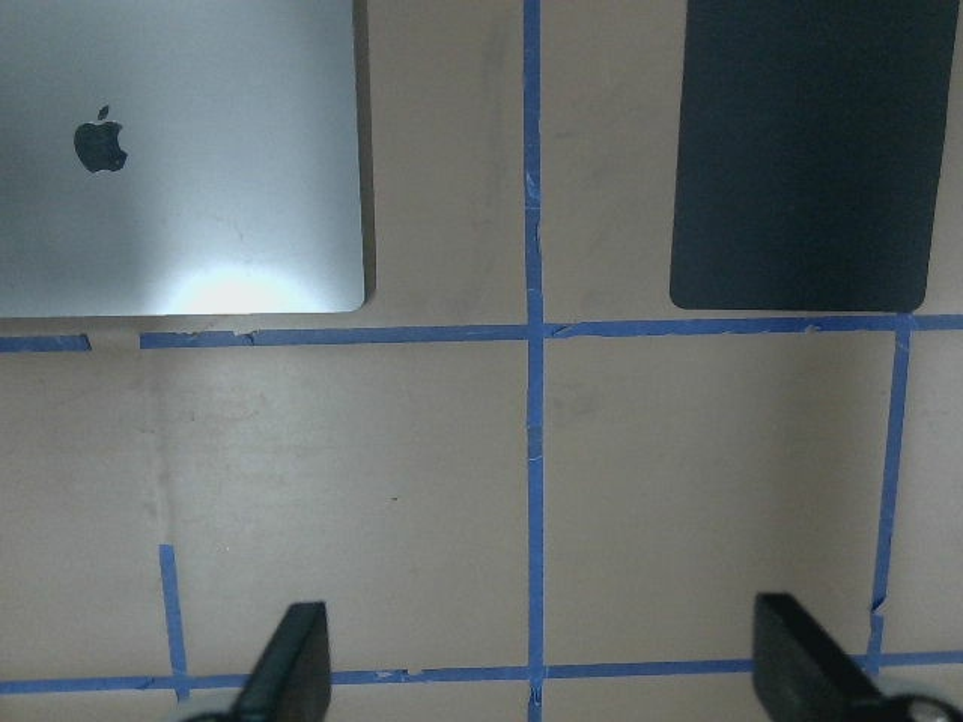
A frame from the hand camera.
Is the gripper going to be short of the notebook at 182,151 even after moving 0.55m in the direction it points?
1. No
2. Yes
1.

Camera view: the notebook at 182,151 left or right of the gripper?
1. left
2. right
1.

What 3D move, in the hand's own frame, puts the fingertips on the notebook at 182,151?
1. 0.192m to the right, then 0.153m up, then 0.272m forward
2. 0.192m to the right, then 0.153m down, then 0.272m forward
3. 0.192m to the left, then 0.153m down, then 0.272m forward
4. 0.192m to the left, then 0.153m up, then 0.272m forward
4.

